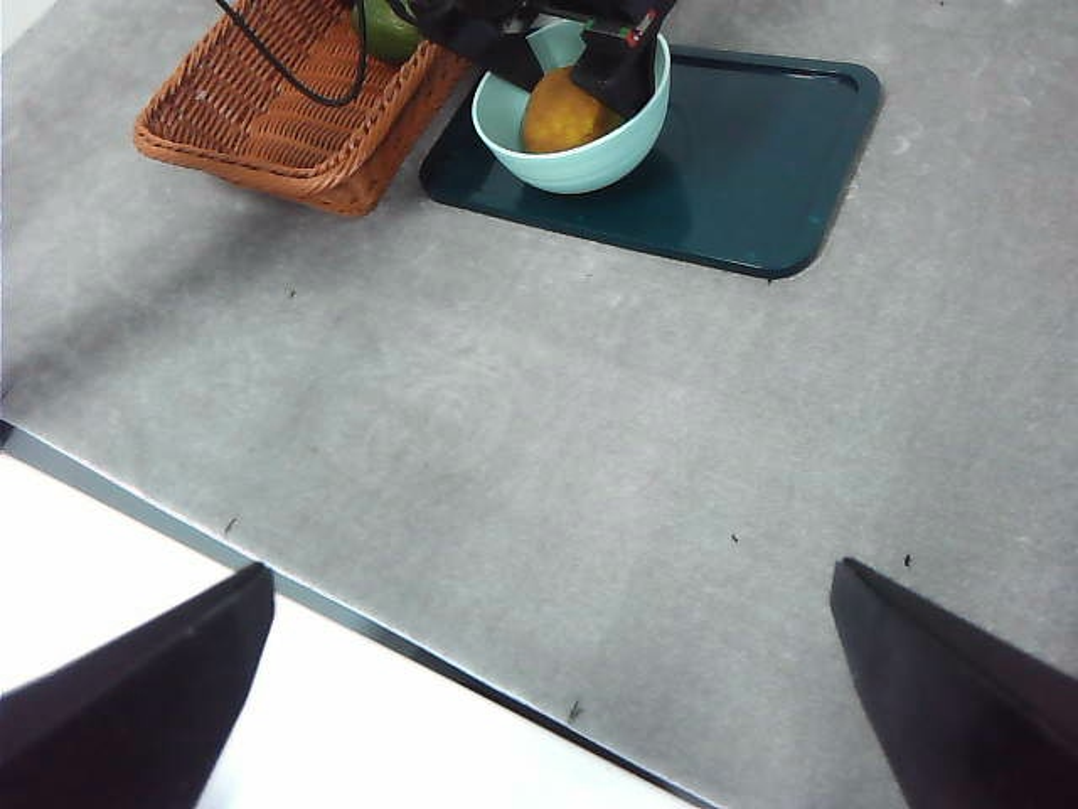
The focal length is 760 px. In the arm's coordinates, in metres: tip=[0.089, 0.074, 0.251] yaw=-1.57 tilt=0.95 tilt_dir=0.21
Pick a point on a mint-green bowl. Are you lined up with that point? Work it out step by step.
Mint-green bowl: at (597, 164)
Where the gripper would land if it went straight down: (706, 760)
Gap right in the picture ≈ -0.025 m
Gap up in the picture ≈ 0.294 m
Picture right, in the arm's axes = (cos(yaw), sin(yaw)) = (cos(-1.57), sin(-1.57)) = (0.001, -1.000)
Picture up, in the arm's axes = (-sin(yaw), cos(yaw)) = (1.000, 0.001)
Move = gap right * picture right + gap up * picture up = -0.025 * (0.001, -1.000) + 0.294 * (1.000, 0.001) = (0.294, 0.025) m
New position = tip + move = (0.089, 0.074) + (0.294, 0.025) = (0.383, 0.099) m
Length of the move = sqrt(0.294^2 + 0.025^2) = 0.295 m
Lined up (within 0.02 m)? 0.295 >= 0.02, so no
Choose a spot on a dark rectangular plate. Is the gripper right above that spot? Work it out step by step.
Dark rectangular plate: at (738, 186)
Where the gripper would land if it went straight down: (706, 760)
Gap right in the picture ≈ 0.050 m
Gap up in the picture ≈ 0.307 m
Picture right, in the arm's axes = (cos(yaw), sin(yaw)) = (cos(-1.57), sin(-1.57)) = (0.001, -1.000)
Picture up, in the arm's axes = (-sin(yaw), cos(yaw)) = (1.000, 0.001)
Move = gap right * picture right + gap up * picture up = 0.050 * (0.001, -1.000) + 0.307 * (1.000, 0.001) = (0.307, -0.050) m
New position = tip + move = (0.089, 0.074) + (0.307, -0.050) = (0.396, 0.024) m
Length of the move = sqrt(0.307^2 + (-0.050)^2) = 0.311 m
Lined up (within 0.02 m)? 0.311 >= 0.02, so no
